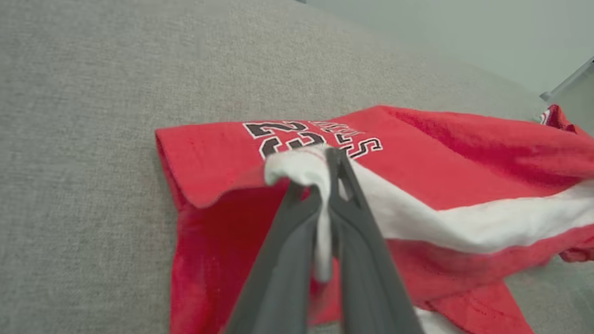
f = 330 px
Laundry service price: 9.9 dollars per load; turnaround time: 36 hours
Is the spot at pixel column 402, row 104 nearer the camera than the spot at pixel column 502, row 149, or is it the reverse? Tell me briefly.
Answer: the spot at pixel column 502, row 149
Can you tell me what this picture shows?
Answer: A gripper is reaching over a crumpled red garment with white sections and black lettering, lying on a grey textured surface.
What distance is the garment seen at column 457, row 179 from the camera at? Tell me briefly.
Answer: Roughly 0.180 m from the viewpoint.
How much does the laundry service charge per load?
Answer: The laundry service charges 9.9 dollars per load.
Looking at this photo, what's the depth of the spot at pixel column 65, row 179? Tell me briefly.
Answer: Looks like 0.142 m.
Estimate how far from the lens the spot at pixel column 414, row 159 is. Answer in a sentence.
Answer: The spot at pixel column 414, row 159 sits about 0.175 m away.
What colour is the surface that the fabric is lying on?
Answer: Grey
